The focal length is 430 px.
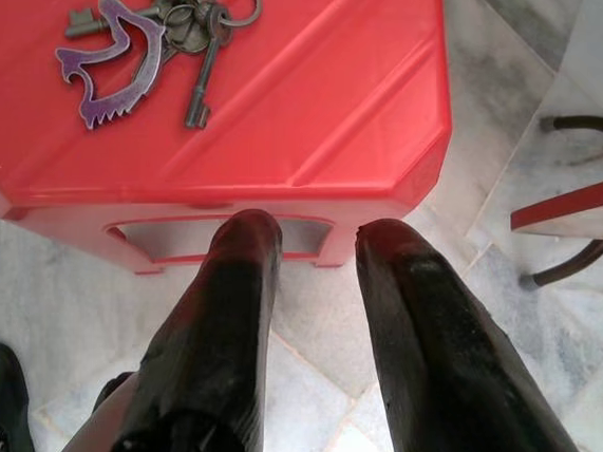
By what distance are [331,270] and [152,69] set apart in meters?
0.484

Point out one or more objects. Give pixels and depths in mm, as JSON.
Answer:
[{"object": "red stool", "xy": [312, 99], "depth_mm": 218}, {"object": "keys", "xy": [158, 36], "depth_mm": 206}]

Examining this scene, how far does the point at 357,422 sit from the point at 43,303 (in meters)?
0.490

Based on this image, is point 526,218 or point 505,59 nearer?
point 526,218

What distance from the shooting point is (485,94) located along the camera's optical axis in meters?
0.713

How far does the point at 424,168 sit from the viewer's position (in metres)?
0.231

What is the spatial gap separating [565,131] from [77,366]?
86.3 centimetres

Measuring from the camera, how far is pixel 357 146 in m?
0.218

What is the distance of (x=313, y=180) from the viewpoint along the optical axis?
0.214 m

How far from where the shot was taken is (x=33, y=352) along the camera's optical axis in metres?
0.598

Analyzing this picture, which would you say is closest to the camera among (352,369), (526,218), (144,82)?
(144,82)

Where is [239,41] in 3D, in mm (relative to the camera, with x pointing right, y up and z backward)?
(-32, 95, -216)

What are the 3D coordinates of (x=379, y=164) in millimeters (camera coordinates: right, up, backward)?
(40, 32, -218)

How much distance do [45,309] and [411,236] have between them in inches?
25.34

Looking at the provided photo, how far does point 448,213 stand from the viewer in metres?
0.685

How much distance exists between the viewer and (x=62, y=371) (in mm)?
599

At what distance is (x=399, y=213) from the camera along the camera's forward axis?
0.263 m

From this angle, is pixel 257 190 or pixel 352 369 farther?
pixel 352 369
